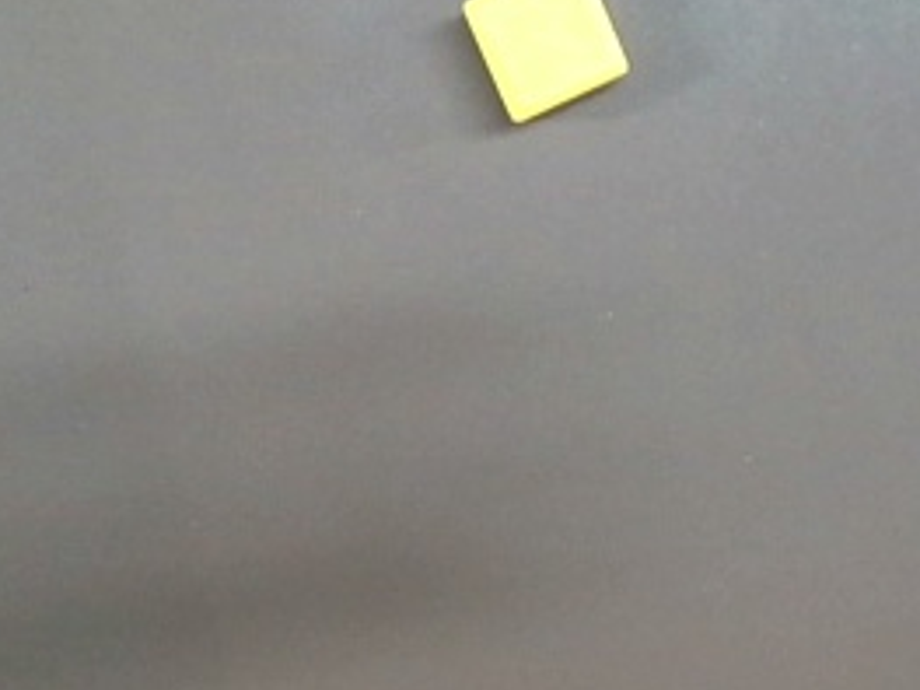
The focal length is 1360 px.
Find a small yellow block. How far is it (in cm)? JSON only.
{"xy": [543, 26], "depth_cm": 51.7}
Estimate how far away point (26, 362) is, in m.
0.60
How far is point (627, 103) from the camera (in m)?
0.57
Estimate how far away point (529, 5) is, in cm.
51.5
